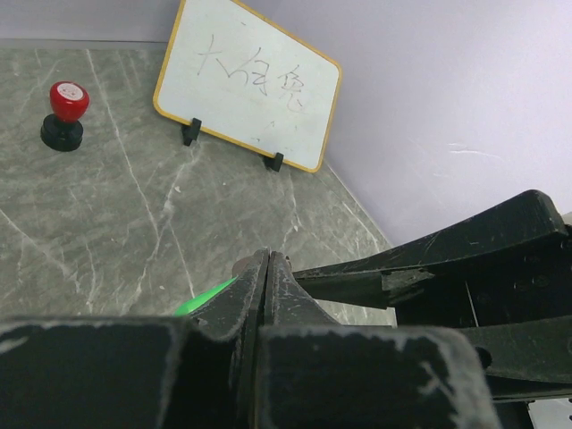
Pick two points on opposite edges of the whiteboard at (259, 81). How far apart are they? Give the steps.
Actual span ≈ 29.8 cm
Edge pixels: (169, 46), (334, 110)
Span in the image = sqrt((334 - 169)^2 + (110 - 46)^2) = 177 px
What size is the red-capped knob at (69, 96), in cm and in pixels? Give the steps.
Actual span ≈ 4.1 cm
Edge pixels: (69, 81), (69, 121)
Span in the image = 121 - 81 = 40 px
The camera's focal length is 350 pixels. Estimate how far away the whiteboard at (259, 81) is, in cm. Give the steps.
Depth = focal length * actual span / span in the image = 350 * 29.8 / 177 = 58.9 cm
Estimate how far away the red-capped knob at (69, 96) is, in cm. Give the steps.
Depth = focal length * actual span / span in the image = 350 * 4.1 / 40 = 35.9 cm
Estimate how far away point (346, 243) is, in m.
0.618
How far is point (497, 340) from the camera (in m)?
0.131
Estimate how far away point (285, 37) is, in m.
0.581
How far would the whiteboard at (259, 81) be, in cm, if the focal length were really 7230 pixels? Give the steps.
Depth = focal length * actual span / span in the image = 7230 * 29.8 / 177 = 1217.3 cm
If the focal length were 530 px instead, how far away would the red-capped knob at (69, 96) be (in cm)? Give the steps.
Depth = focal length * actual span / span in the image = 530 * 4.1 / 40 = 54.3 cm
